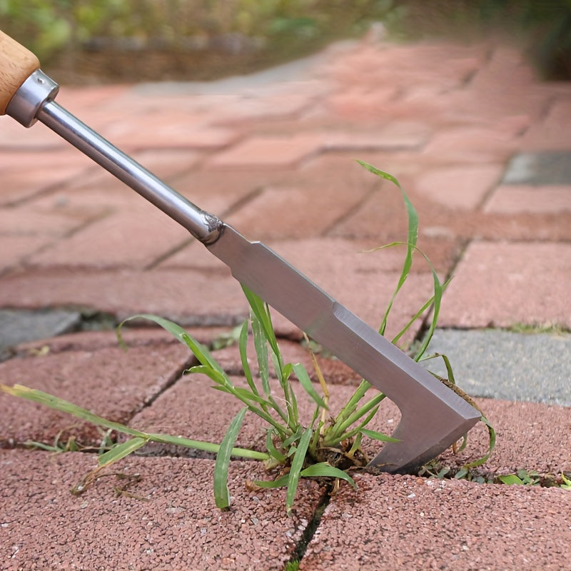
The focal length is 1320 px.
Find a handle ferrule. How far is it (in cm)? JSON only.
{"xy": [31, 98], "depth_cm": 56.2}
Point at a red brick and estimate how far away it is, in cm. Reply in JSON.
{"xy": [117, 241], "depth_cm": 106.8}
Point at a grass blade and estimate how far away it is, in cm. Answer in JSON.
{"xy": [410, 238], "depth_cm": 59.6}
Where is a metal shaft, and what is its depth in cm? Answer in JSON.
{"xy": [107, 155], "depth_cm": 56.3}
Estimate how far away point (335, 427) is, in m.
0.60
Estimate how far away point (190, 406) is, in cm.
68.9
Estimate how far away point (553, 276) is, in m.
0.86
